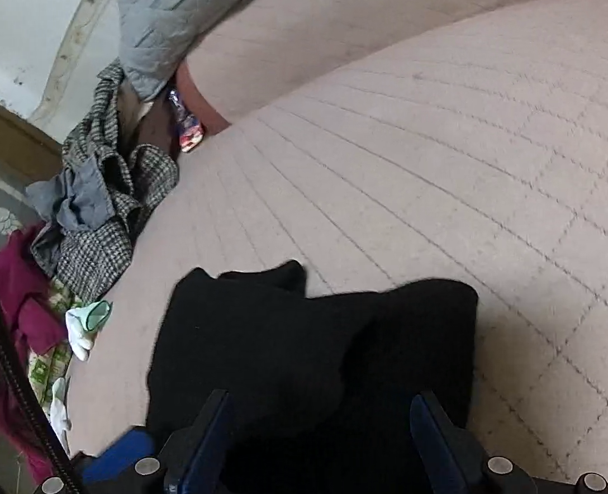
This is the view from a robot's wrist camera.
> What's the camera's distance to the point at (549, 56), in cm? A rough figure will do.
I'd estimate 20 cm.
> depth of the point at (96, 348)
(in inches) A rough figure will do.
Approximately 19 in.
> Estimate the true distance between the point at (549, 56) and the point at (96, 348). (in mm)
700 mm or so.
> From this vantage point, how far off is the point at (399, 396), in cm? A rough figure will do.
13 cm from the camera.
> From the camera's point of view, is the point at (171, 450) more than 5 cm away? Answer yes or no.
yes
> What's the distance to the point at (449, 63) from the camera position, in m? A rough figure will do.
That's 0.28 m.
